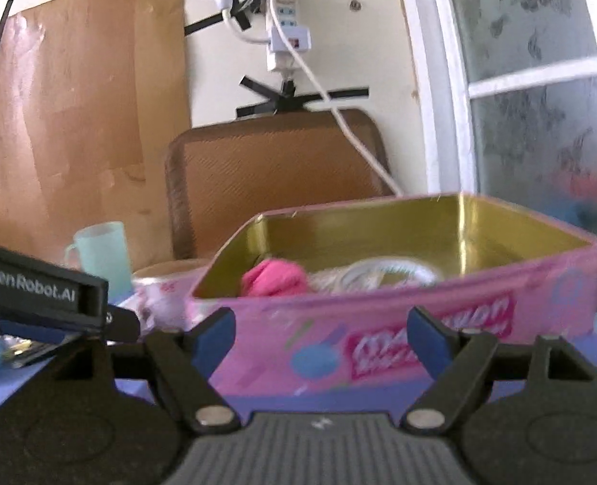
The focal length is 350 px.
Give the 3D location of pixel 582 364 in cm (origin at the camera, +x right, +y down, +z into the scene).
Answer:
(6.8, 3.1, 6.2)

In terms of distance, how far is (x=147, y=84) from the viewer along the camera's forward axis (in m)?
0.500

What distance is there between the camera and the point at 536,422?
0.047 metres

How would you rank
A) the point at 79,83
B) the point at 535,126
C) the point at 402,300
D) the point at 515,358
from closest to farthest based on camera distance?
the point at 515,358
the point at 402,300
the point at 535,126
the point at 79,83

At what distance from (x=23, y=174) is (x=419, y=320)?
2.188ft

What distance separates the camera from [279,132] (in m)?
0.535

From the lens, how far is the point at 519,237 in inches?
12.78

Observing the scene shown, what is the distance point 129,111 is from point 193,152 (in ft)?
0.441

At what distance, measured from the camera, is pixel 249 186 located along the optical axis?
0.535 metres

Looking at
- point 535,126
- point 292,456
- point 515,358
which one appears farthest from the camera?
point 535,126

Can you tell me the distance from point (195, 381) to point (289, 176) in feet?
1.613

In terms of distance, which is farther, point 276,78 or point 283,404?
point 276,78

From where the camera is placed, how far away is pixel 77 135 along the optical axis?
1.623ft

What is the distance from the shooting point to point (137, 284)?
0.311 meters

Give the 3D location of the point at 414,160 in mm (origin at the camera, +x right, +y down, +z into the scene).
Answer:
(210, -149, 615)

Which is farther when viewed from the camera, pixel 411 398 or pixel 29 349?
pixel 29 349

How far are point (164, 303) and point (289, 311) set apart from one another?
0.162m

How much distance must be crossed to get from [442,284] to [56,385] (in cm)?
18.0

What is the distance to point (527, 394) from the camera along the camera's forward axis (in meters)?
0.055

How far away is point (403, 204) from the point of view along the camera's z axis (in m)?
0.472

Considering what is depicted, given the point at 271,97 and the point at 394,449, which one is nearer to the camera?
the point at 394,449

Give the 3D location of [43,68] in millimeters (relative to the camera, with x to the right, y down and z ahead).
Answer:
(-456, -297, 451)

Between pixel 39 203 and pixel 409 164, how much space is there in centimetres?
67.2
